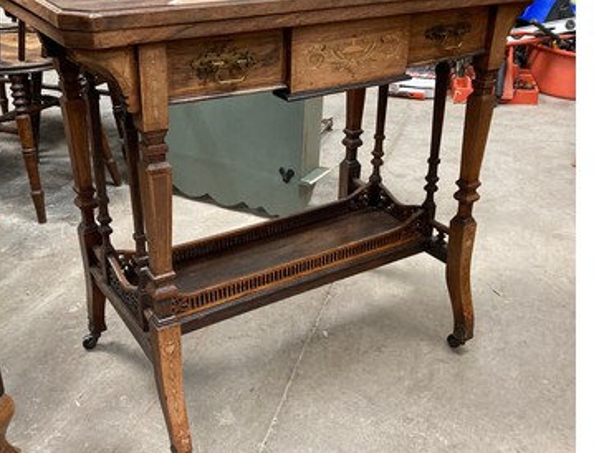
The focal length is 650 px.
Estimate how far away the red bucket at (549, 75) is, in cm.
380.5
